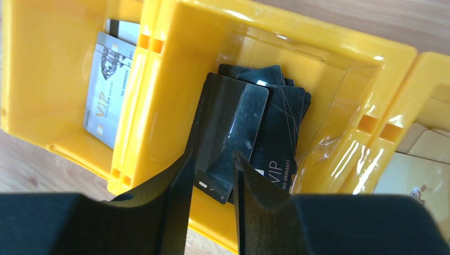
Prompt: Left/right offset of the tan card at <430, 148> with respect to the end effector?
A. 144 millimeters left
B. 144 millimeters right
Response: B.

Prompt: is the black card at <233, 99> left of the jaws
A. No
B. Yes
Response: A.

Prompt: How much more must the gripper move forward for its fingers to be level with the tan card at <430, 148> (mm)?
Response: 5 millimeters.

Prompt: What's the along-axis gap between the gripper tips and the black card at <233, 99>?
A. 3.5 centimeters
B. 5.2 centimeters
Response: B.

